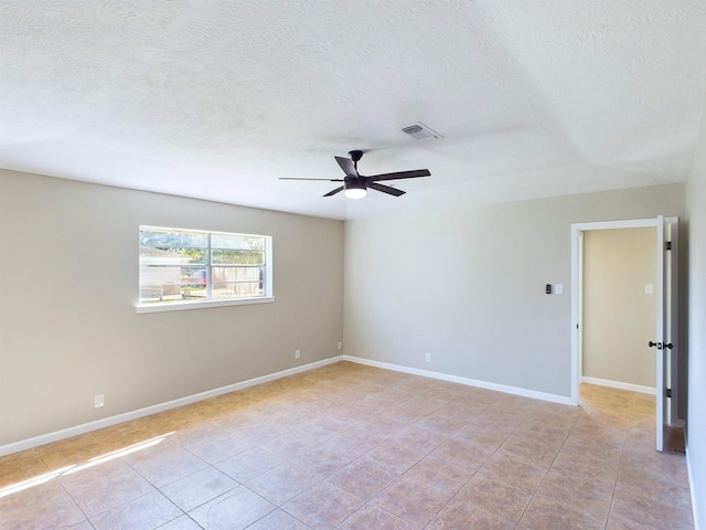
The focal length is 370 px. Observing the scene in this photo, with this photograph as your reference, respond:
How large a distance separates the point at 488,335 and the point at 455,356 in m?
0.59

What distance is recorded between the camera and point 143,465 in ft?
10.1

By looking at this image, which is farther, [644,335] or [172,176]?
[644,335]

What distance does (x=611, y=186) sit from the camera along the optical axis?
4.02 m

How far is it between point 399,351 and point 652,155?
158 inches

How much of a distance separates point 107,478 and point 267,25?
10.9ft

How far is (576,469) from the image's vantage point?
2.99m

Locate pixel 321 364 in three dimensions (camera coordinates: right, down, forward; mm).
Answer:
(-523, 1660, 6219)

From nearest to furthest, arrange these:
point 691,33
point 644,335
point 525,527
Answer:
point 691,33 < point 525,527 < point 644,335

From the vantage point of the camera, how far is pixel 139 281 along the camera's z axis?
415cm

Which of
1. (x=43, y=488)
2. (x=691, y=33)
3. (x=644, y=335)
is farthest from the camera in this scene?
(x=644, y=335)

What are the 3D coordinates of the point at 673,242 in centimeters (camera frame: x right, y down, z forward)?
(294, -21, 344)

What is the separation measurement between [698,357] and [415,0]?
102 inches

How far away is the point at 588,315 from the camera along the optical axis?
5293 mm

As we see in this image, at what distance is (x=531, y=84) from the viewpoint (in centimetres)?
196

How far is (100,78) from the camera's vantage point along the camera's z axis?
187cm

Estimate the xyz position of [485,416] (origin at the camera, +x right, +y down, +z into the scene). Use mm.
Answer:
(1446, 1650, 4070)

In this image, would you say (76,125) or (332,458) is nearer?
(76,125)

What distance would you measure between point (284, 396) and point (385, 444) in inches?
67.7

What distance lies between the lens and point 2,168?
3.24m

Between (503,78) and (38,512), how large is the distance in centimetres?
390

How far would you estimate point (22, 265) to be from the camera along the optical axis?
3.35 m
